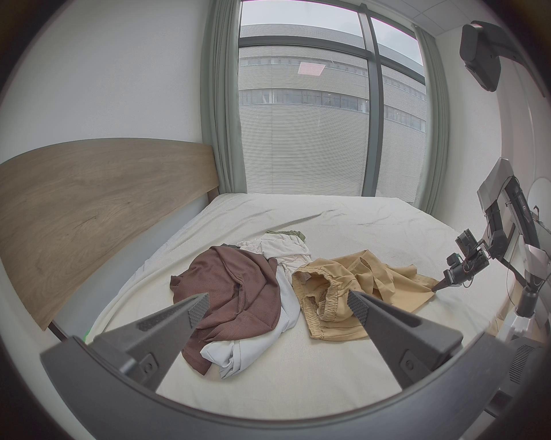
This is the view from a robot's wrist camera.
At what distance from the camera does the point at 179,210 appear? 80.2 centimetres
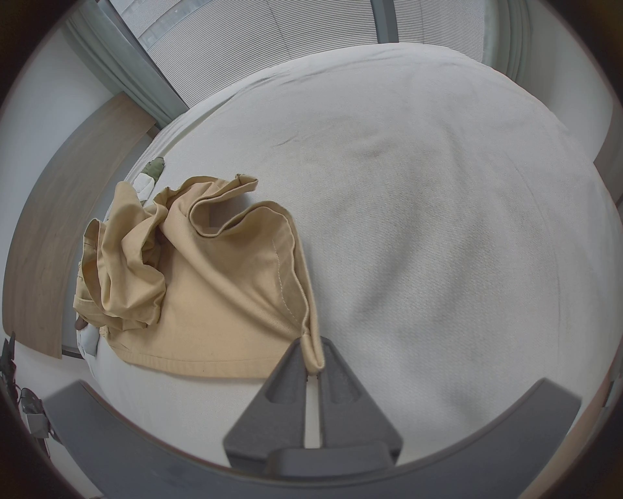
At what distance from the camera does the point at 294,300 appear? 9.5 centimetres
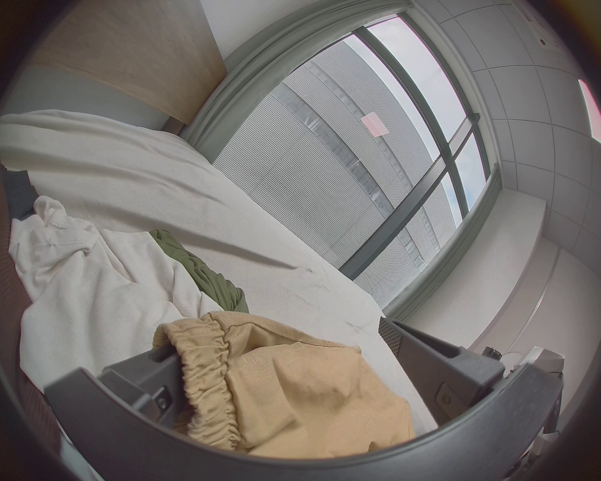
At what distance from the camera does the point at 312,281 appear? 55.6 centimetres
